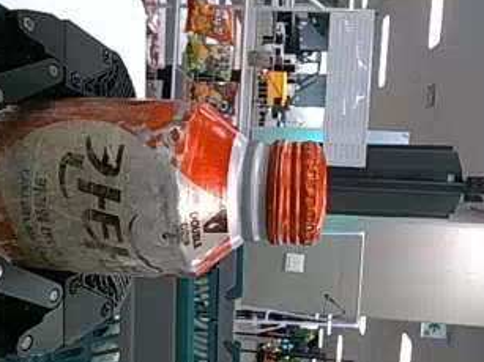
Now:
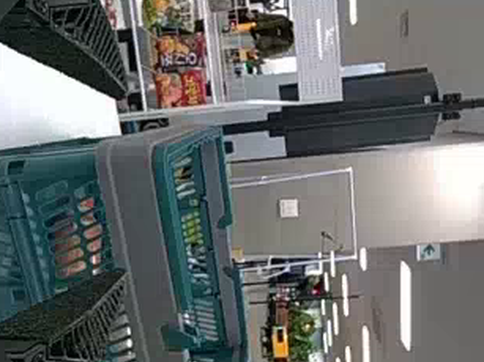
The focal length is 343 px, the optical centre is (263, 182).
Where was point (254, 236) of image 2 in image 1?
[255, 286]
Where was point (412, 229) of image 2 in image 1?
[418, 306]
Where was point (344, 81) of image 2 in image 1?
[369, 147]
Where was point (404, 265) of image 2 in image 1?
[405, 337]
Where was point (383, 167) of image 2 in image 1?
[397, 237]
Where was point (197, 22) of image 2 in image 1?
[234, 72]
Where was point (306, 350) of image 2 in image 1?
out of view
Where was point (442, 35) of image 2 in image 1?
[468, 112]
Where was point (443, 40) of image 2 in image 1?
[469, 117]
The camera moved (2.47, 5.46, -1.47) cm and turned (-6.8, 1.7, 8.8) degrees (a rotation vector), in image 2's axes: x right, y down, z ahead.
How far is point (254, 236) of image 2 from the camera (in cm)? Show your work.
Same point in image 1: (255, 286)
Lens distortion: small
With the camera's turn undone = (255, 286) rotated by (6.8, -1.7, -8.8) degrees = (258, 244)
Parallax in y = 244 - 236 = 8 px, too small to triangulate
Depth ≈ 246.4 cm
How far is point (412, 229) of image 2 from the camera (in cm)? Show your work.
Same point in image 1: (418, 306)
Lens distortion: small
With the camera's turn undone = (418, 306) rotated by (6.8, -1.7, -8.8) degrees = (415, 238)
Parallax in y = 238 - 229 = 9 px, too small to triangulate
Depth ≈ 241.0 cm
